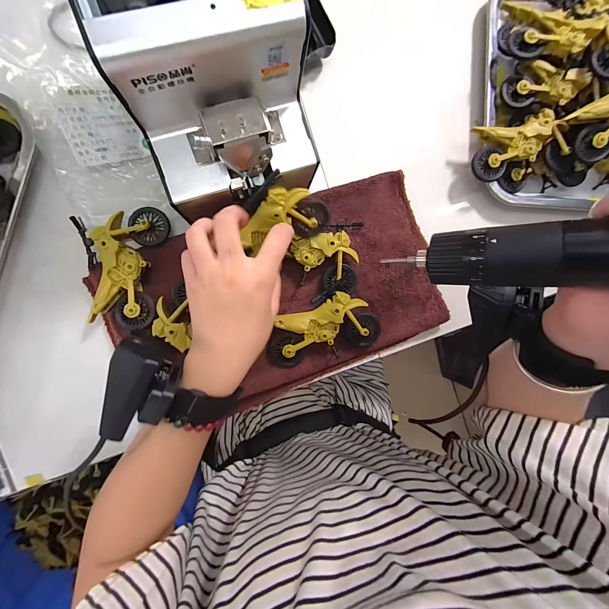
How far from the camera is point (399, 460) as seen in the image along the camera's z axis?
0.271 meters

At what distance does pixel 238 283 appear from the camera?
0.716ft

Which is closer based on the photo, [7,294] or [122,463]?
[122,463]

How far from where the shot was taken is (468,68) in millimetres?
334

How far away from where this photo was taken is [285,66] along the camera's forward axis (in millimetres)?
193

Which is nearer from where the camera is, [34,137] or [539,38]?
[34,137]

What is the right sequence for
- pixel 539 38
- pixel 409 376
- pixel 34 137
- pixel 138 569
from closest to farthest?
1. pixel 138 569
2. pixel 34 137
3. pixel 539 38
4. pixel 409 376

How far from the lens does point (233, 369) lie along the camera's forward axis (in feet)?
0.746

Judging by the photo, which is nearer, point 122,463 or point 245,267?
point 245,267

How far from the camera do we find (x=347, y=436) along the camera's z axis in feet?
1.118

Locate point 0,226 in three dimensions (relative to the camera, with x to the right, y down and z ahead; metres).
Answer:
(-0.279, -0.072, 0.256)

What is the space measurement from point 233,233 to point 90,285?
0.168 m

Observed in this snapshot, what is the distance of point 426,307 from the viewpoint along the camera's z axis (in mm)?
323

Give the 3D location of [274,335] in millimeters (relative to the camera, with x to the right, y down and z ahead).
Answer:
(-32, 33, 300)

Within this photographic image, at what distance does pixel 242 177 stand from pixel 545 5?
421mm

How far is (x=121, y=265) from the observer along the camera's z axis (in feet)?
0.878

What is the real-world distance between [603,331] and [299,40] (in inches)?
9.77

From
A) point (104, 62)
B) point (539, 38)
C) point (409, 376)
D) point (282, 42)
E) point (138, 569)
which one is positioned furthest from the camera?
point (409, 376)

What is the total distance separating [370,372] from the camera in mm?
507

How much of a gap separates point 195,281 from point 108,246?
0.356 feet

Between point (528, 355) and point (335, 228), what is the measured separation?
19.9 cm

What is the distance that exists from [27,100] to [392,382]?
84.7cm

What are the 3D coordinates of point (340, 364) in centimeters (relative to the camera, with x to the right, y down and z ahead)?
(4.1, 6.8, 31.8)
